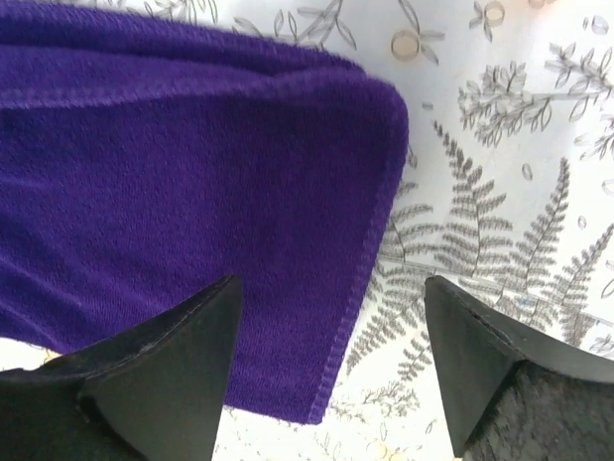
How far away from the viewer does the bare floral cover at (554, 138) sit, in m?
0.133 m
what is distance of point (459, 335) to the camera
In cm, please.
10.5 cm
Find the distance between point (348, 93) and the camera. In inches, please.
5.0 in
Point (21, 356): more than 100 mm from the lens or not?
yes
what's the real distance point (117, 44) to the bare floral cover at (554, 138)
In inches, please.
5.8 in
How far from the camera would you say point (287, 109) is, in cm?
14.1 cm
